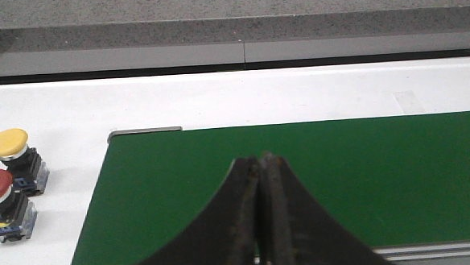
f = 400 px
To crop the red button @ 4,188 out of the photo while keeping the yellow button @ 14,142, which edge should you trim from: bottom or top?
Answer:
bottom
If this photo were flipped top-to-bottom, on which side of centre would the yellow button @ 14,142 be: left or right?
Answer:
left
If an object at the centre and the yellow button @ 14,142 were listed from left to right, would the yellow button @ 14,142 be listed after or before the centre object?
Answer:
before
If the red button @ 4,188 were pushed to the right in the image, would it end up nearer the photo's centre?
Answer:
yes
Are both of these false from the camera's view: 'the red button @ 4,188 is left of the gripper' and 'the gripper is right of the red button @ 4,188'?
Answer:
no
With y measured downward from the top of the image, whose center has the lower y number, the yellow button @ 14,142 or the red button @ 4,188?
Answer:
the yellow button
